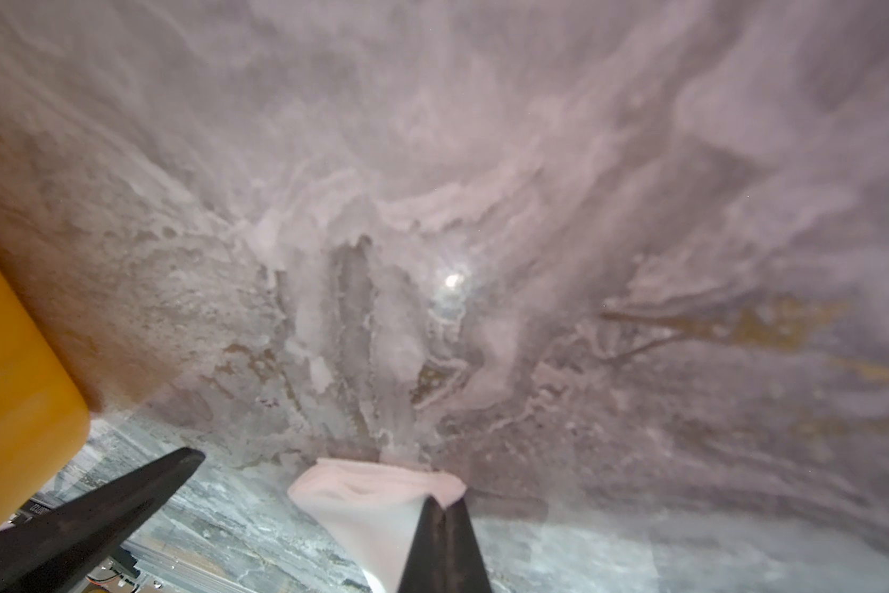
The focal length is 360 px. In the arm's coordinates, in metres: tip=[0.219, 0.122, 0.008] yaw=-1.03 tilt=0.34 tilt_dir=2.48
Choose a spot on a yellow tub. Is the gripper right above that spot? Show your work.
Yellow tub: at (18, 380)
Going straight down, the gripper lands at: (445, 504)
Offset right in the picture ≈ -0.140 m
Offset up in the picture ≈ 0.014 m
Picture right, in the arm's axes = (cos(yaw), sin(yaw)) = (cos(-1.03), sin(-1.03)) = (0.515, -0.857)
Picture up, in the arm's axes = (-sin(yaw), cos(yaw)) = (0.857, 0.515)
Move = offset right × picture right + offset up × picture up = -0.140 × (0.515, -0.857) + 0.014 × (0.857, 0.515) = (-0.060, 0.127) m
New position = tip + move = (0.219, 0.122) + (-0.060, 0.127) = (0.159, 0.249) m
Length of the move = √((-0.060)² + 0.127²) = 0.140 m
Lined up (within 0.02 m)? 0.140 ≥ 0.02, so no
